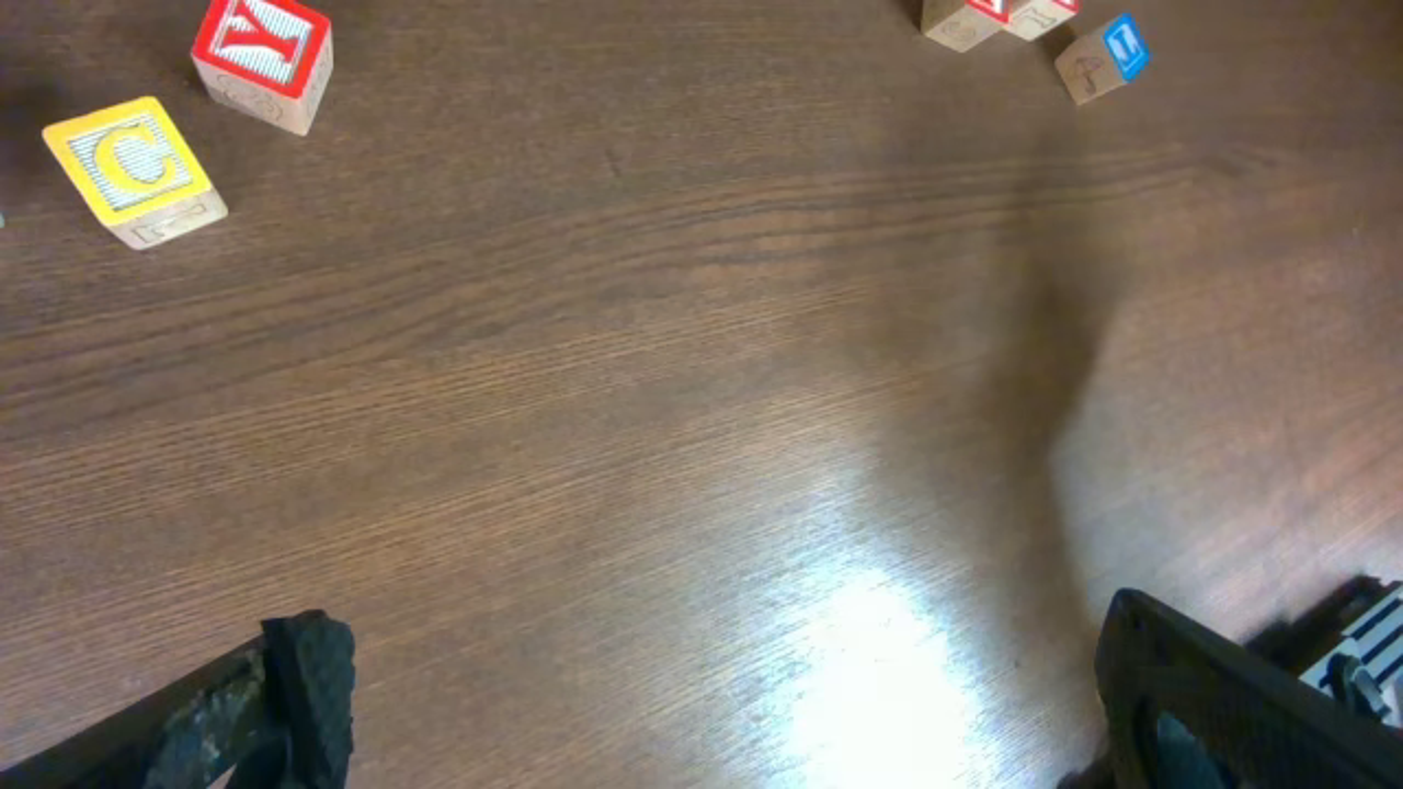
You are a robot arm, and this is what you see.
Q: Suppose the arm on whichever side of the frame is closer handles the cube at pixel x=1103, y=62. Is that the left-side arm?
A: no
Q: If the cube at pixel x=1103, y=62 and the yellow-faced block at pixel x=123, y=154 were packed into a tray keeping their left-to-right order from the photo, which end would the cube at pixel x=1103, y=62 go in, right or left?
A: right
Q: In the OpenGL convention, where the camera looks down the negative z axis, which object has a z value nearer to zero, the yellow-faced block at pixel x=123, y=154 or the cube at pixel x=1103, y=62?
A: the yellow-faced block
